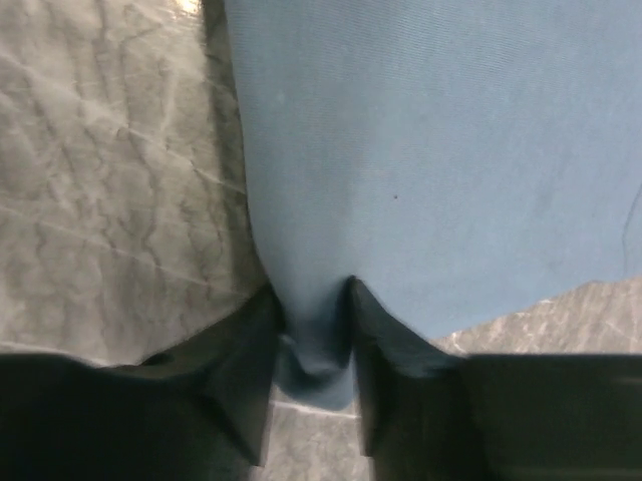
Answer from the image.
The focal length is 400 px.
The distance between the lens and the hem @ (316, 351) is 14.4 centimetres.
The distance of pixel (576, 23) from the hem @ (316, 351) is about 15.1 centimetres.
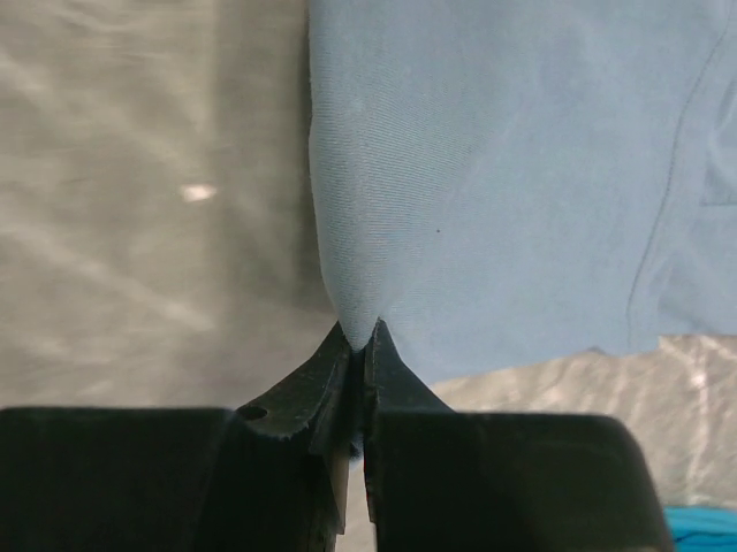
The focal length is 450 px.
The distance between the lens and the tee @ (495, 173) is 20.9 centimetres.
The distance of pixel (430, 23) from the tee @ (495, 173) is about 7.0 centimetres.
